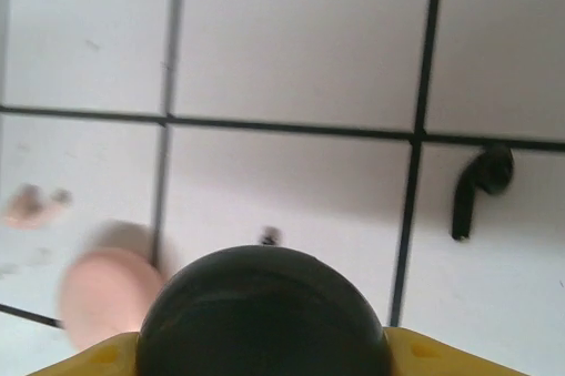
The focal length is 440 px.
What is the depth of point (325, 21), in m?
0.160
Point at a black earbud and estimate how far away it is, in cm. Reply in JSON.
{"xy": [494, 168], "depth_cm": 13.5}
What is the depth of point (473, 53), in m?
0.143
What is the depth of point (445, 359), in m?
0.076
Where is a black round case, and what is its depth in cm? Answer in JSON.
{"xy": [264, 354], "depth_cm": 7.3}
